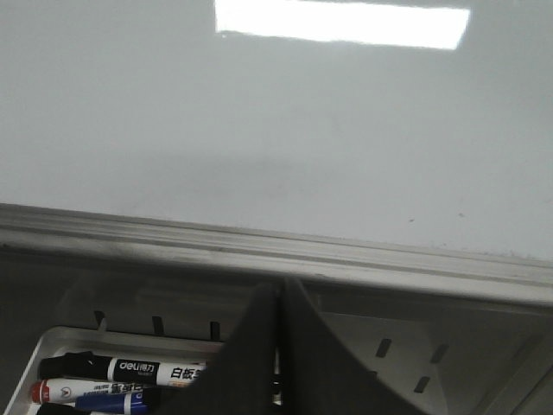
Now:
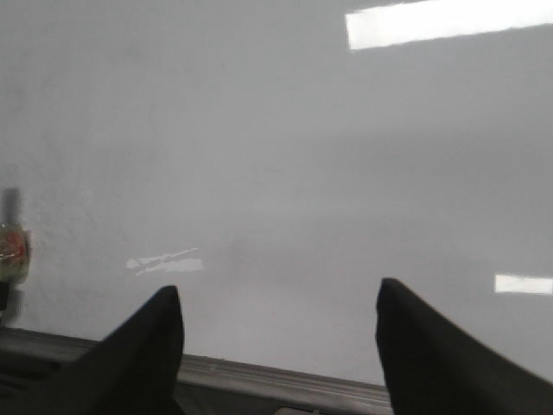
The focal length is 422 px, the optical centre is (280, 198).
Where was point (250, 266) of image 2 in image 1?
[2, 54]
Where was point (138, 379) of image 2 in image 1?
on the gripper
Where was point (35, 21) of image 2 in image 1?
out of view
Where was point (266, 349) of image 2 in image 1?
[14, 176]
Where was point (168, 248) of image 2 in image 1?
out of view
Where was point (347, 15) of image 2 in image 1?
out of view
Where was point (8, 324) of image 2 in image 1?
out of view
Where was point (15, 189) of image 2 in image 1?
out of view
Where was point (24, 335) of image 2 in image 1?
out of view
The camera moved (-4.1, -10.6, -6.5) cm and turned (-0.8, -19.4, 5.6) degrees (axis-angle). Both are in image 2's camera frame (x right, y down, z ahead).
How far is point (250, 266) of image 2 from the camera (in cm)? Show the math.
Match in image 1: (2, 54)
Lens distortion: small
Without the rotation = (2, 54) rotated by (0.8, 19.4, -5.6) degrees = (164, 86)
Disparity in y = 86 − 266 = -180 px
Pixels from centre = 86 − 198 = -112 px
Depth = (focal length × move down − pixels from centre × move ahead) ÷ disparity = (422 × (-10.6) − (-112) × (-6.5)) ÷ (-180) = (-4473.2 − 728) ÷ (-180) = -5201.2 ÷ (-180) = 28.9 cm
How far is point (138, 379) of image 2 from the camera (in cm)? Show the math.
Match in image 1: it moves with the camera, so can't triangulate
Depth by eye ≈ 8.2 cm
